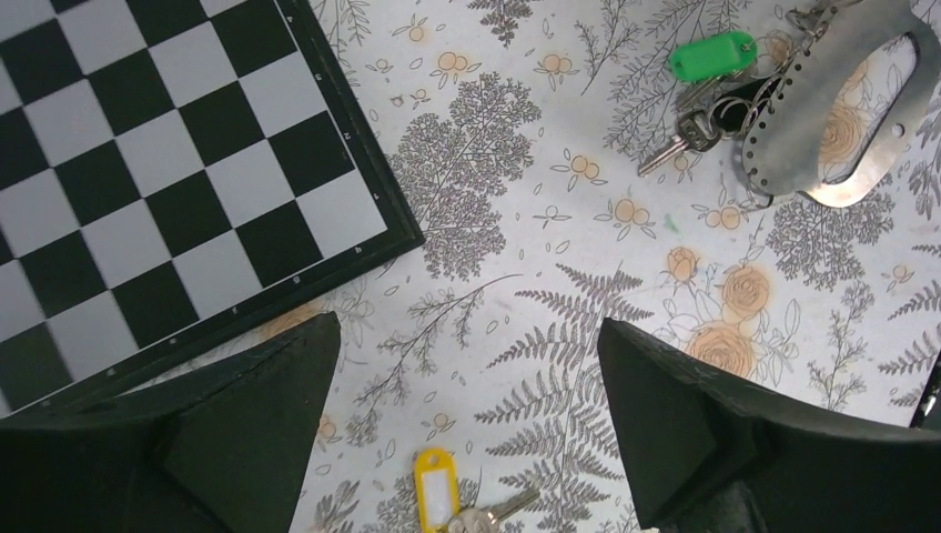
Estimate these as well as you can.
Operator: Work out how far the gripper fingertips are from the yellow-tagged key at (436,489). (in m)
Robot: 0.147 m in a straight line.
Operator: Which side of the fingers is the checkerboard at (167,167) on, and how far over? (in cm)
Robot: Estimate: 15.8 cm left.
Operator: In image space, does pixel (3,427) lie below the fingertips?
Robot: Yes.
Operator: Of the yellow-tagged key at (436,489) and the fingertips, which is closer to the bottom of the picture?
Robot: The yellow-tagged key at (436,489) is nearer the bottom of the picture than the fingertips.
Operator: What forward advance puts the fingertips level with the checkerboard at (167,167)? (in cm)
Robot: 11.9 cm or so.
